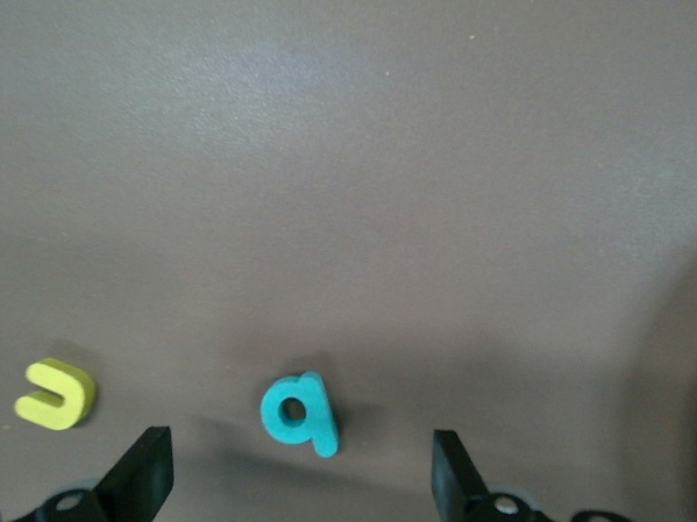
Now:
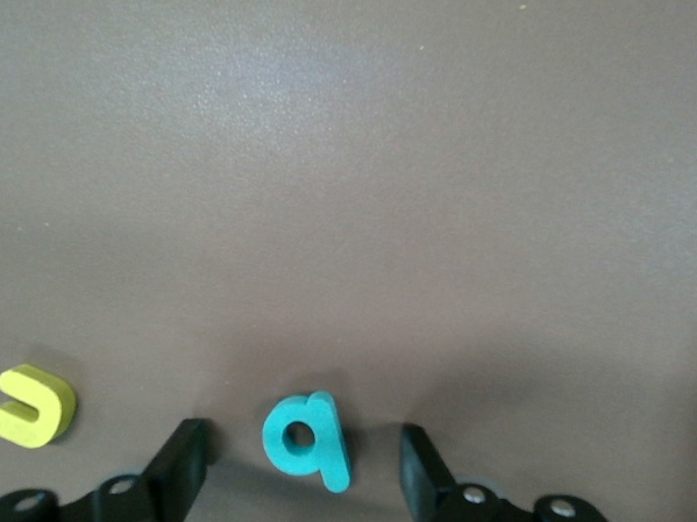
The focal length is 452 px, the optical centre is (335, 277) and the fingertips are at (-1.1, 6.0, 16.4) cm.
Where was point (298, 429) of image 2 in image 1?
[291, 404]
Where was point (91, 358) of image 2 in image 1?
[107, 350]
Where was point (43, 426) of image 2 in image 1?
[68, 410]
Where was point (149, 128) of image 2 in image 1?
[152, 147]
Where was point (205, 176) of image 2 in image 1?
[203, 188]
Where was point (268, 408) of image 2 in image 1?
[265, 387]
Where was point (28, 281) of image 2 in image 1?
[49, 284]
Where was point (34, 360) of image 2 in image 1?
[57, 354]
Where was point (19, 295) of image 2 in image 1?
[42, 297]
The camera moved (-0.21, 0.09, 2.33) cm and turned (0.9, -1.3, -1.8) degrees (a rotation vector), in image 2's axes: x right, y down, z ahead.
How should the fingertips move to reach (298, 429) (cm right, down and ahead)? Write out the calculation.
Same point in image 1: (291, 404)
Lens distortion: small
With the camera's turn undone = (291, 404) rotated by (-0.9, 1.3, 1.8) degrees = (297, 410)
Parallax in y = 410 - 429 = -19 px
Pixels from centre = 410 - 277 = 133 px
Depth = (focal length · move down - pixels from centre · move ahead) / parallax = (452 · 0.09 - 133 · 2.33) / (-19) = (40.68 - 309.89) / (-19) = -269.21 / (-19) = 14.2 cm
Right of the camera = (x - centre x) · depth / focal length = (298 - 335) · 14.2 / 452 = -1.2 cm
Down from the camera = (y - centre y) · depth / focal length = (429 - 277) · 14.2 / 452 = 4.8 cm
Offset = (right, down, depth) - fingertips = (-1.2, 4.8, 14.2) - (-1.1, 6.0, 16.4) = (-0.1, -1.2, -2.2) cm
Would closing now pinch that exact spot? maybe
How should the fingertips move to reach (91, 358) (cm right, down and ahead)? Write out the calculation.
Same point in image 1: (107, 350)
Lens distortion: small
With the camera's turn undone = (107, 350) rotated by (-0.9, 1.3, 1.8) degrees = (117, 349)
Parallax in x = 117 - 91 = 26 px
Pixels from centre = 117 - 335 = -218 px
Depth = (focal length · move right - pixels from centre · move ahead) / parallax = (452 · (-0.21) - (-218) · 2.33) / 26 = (-94.92 - (-507.94)) / 26 = 413.02 / 26 = 15.9 cm
Right of the camera = (x - centre x) · depth / focal length = (91 - 335) · 15.9 / 452 = -8.6 cm
Down from the camera = (y - centre y) · depth / focal length = (358 - 277) · 15.9 / 452 = 2.8 cm
Offset = (right, down, depth) - fingertips = (-8.6, 2.8, 15.9) - (-1.1, 6.0, 16.4) = (-7.5, -3.2, -0.5) cm
Would closing now pinch that exact spot? no
